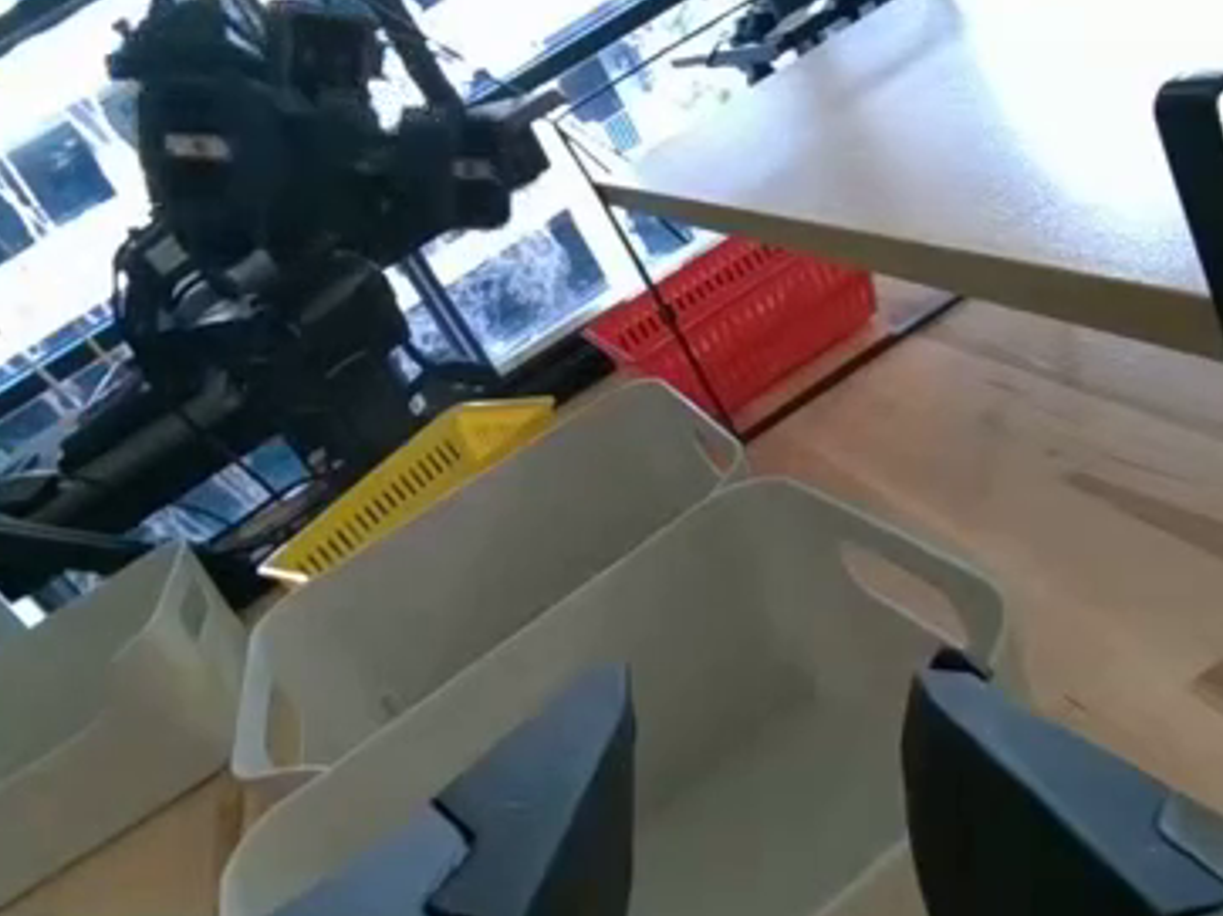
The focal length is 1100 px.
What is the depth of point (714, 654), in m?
0.325
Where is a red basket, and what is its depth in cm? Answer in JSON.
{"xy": [768, 305], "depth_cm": 58.2}
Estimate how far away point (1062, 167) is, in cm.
23.9
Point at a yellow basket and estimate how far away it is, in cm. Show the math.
Location: (467, 441)
Edge pixels: (266, 573), (527, 399)
Apparent size = √((527 − 266)² + (573 − 399)²) = 314 px
Physical size ≈ 16.7 cm
Depth = focal length × physical size ÷ apparent size = 1100 × 16.7 ÷ 314 = 58.5 cm
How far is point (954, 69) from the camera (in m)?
0.373
